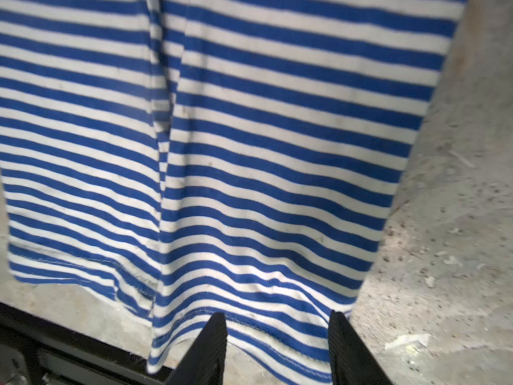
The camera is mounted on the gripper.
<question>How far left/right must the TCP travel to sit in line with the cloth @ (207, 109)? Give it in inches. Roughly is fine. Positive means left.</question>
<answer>1</answer>
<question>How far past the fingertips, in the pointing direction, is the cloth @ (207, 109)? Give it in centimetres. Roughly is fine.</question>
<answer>5</answer>
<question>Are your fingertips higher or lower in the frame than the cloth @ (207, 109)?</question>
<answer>lower</answer>
